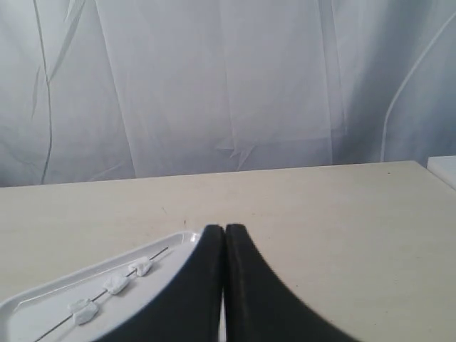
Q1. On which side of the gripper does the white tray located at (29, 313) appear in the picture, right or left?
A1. left

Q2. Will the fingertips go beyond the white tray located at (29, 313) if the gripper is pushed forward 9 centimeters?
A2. no

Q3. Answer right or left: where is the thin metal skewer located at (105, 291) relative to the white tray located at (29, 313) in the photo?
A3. right

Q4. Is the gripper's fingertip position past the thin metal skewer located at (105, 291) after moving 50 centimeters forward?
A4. yes

